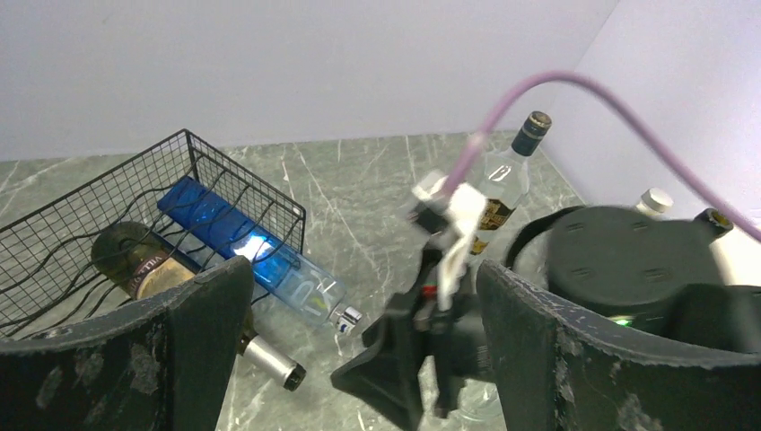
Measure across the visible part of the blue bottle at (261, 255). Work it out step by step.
Real size ~ 30.9 cm
Opposite edges: (172, 188), (355, 325)
Size in the image = sqrt((355 - 172)**2 + (325 - 188)**2) = 229 px
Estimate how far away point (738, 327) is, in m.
0.146
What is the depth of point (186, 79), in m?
0.586
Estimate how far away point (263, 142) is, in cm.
72.3
